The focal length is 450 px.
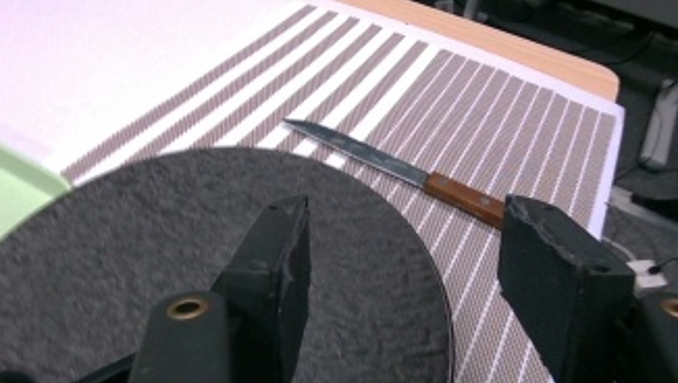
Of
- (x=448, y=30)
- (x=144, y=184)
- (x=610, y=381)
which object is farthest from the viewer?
(x=448, y=30)

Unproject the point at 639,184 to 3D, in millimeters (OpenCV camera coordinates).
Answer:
(843, -21, 1210)

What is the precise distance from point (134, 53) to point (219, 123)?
115mm

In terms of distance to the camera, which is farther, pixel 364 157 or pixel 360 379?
pixel 364 157

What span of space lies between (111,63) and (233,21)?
0.108 metres

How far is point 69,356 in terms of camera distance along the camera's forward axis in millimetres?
190

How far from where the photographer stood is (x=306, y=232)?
0.093m

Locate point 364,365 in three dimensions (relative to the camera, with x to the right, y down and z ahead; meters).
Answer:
(0.011, 0.073, 0.189)

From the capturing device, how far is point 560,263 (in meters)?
0.073

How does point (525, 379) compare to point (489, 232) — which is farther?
point (489, 232)

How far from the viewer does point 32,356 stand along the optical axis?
187 mm

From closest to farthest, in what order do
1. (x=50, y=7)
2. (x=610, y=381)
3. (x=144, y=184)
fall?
1. (x=610, y=381)
2. (x=144, y=184)
3. (x=50, y=7)

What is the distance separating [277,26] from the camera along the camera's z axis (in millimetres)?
401

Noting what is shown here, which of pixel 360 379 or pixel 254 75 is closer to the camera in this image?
pixel 360 379

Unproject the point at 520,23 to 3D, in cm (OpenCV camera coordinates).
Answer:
(74.5, -68.5, 181.3)

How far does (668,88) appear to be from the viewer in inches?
54.55

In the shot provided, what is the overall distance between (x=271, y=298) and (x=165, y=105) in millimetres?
285

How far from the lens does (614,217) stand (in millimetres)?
1114

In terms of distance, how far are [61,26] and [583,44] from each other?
1853 mm

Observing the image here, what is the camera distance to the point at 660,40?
5.846ft

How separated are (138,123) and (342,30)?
191 millimetres

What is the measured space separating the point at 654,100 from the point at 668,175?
39.0 cm

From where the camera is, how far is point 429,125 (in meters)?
0.322
